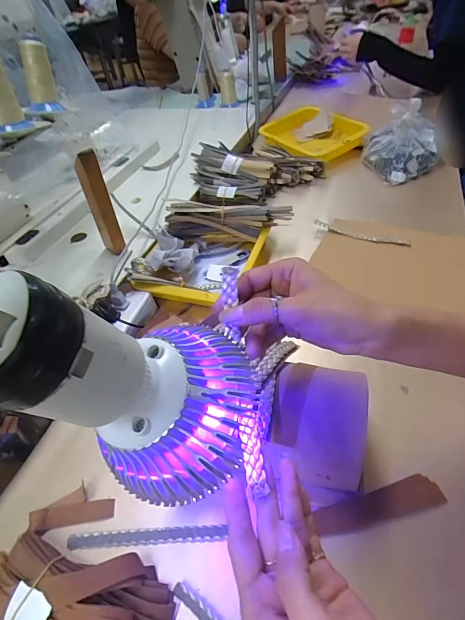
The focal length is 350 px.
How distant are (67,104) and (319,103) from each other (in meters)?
0.928

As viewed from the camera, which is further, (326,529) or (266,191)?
(266,191)

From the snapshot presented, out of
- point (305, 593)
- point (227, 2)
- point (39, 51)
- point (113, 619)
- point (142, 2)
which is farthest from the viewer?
point (227, 2)

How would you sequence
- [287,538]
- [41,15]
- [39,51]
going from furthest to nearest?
1. [41,15]
2. [39,51]
3. [287,538]

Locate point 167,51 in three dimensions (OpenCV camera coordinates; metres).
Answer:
(-0.292, -1.158, 1.570)

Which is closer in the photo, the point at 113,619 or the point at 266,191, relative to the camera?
the point at 113,619

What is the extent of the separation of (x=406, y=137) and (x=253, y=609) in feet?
2.958

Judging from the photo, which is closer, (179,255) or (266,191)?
(179,255)

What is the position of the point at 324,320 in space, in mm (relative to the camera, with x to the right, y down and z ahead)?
(67, 7, 258)

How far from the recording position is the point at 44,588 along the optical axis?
30.7 centimetres

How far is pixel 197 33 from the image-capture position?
4.340 ft

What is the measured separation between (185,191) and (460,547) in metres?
0.765

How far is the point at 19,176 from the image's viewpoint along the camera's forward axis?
3.030ft

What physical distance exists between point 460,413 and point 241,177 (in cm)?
63.1

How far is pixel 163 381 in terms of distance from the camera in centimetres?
14.7

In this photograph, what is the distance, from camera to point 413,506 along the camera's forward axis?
353 millimetres

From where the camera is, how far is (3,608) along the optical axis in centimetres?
31.0

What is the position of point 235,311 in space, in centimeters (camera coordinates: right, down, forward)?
(0.2, 0.1, 27.8)

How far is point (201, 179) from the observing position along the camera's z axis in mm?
808

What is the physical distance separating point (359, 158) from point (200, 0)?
3.351 ft

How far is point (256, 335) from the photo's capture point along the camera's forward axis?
283 millimetres

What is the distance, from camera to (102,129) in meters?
0.934

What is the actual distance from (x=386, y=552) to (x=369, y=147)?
83.8 cm
